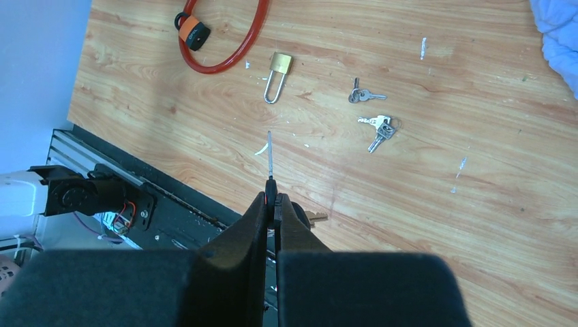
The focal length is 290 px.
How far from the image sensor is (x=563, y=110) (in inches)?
11.35

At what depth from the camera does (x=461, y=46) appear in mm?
329

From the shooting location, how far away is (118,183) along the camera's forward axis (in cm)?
56.1

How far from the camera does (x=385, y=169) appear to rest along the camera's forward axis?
1.196 ft

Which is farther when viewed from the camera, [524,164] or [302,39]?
[302,39]

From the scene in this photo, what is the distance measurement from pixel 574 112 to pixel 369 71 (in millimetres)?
209

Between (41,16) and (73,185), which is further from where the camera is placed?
(41,16)

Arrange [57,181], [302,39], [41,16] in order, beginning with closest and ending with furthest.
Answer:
[302,39], [57,181], [41,16]

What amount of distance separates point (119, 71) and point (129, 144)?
0.522 ft

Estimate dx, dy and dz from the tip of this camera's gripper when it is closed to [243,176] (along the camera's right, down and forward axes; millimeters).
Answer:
(-61, 4, 312)

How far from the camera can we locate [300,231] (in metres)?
0.094

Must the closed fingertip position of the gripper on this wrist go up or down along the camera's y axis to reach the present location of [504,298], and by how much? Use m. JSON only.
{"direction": "down", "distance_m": 0.124}

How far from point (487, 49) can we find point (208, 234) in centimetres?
46.2

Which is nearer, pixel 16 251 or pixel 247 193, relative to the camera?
pixel 247 193

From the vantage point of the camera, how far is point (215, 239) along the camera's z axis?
88 mm

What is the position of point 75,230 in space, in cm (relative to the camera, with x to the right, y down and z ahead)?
(-48.8, 15.9, 67.3)

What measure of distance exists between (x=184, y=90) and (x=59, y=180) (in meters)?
0.243

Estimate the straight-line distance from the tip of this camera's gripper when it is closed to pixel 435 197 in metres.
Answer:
0.261

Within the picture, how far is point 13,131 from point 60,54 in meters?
0.203

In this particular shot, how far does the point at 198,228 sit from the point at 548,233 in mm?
466

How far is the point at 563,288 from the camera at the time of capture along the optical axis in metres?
0.286

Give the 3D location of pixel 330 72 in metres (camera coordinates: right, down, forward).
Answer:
(0.060, -0.122, 0.400)

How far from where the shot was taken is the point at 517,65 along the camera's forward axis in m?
0.306

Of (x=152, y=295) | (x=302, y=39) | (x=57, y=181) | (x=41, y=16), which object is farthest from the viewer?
(x=41, y=16)

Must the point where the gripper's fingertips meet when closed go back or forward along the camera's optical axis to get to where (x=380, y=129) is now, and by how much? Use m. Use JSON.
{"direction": "forward", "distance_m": 0.213}

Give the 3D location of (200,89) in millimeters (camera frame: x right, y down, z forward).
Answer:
(-150, -126, 507)

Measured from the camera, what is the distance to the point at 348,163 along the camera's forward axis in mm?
386
